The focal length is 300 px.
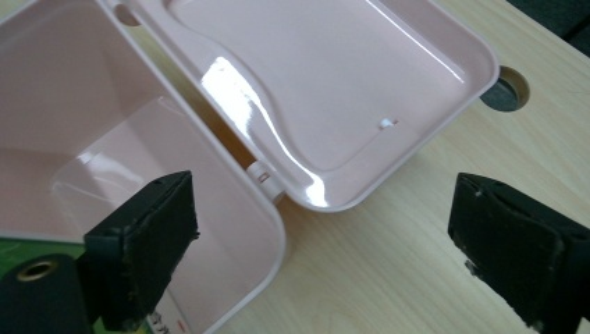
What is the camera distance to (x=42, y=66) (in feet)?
0.671

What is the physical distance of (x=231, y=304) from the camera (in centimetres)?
24.5

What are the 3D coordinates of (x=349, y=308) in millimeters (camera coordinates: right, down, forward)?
(44, 113, 240)

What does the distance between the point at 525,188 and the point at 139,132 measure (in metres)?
0.351

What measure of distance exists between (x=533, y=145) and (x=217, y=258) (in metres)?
0.294

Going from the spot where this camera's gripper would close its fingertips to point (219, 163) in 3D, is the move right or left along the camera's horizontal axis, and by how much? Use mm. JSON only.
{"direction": "left", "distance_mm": 78}

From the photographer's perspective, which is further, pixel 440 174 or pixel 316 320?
pixel 440 174

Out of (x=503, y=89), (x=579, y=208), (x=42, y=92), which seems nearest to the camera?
(x=42, y=92)

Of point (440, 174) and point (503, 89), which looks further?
point (503, 89)

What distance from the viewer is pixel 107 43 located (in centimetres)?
22.0

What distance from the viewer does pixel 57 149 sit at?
266mm

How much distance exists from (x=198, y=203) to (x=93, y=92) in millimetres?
124

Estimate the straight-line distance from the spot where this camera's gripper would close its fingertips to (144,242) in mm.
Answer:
63

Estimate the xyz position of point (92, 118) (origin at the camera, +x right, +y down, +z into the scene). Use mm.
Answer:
(-178, -42, 265)

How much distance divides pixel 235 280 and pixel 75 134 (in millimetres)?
191

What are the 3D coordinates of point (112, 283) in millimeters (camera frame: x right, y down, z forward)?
(-38, 24, 62)

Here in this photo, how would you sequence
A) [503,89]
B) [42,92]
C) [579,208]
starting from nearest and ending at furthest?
[42,92] < [579,208] < [503,89]

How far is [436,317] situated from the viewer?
0.235 metres

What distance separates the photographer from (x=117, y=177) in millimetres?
278

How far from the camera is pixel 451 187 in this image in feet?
0.858

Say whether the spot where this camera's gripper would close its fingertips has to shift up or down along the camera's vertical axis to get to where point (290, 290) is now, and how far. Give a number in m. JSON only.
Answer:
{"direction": "down", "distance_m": 0.094}

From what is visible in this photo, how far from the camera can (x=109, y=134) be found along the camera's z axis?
290mm

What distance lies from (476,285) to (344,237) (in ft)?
0.362

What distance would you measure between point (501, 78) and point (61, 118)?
400 mm

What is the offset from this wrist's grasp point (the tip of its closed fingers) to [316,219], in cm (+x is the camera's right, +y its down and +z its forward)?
(1.0, 3.9, 14.8)

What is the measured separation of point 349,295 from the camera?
242mm
